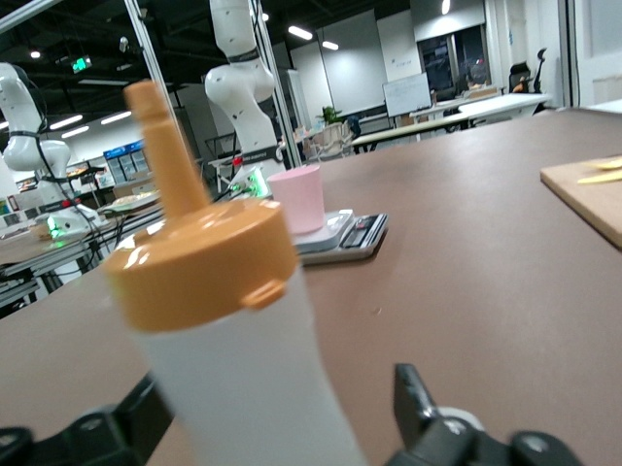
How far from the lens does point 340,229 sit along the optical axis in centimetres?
52.1

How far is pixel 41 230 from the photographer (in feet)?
5.469

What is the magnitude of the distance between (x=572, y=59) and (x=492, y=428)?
5.857 feet

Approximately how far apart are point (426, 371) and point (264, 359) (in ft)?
0.662

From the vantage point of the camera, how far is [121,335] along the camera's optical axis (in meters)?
0.446

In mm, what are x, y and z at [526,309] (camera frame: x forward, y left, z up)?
(299, -170, -60)

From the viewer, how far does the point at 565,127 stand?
103.0cm

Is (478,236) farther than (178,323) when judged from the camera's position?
Yes

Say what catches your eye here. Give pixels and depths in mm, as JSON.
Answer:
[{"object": "bottle", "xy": [234, 360], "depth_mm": 91}]

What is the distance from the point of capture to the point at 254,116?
116.4 centimetres

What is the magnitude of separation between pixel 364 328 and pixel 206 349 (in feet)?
0.846

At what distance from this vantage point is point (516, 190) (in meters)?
0.602

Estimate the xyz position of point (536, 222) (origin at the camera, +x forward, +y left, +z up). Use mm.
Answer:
(458, -274, 14)

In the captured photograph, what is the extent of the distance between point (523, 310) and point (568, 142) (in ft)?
2.414

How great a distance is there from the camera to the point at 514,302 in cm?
31.2

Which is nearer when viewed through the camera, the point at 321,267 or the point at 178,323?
the point at 178,323

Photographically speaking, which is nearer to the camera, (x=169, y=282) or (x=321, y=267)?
(x=169, y=282)

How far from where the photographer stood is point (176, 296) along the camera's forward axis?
0.275 feet
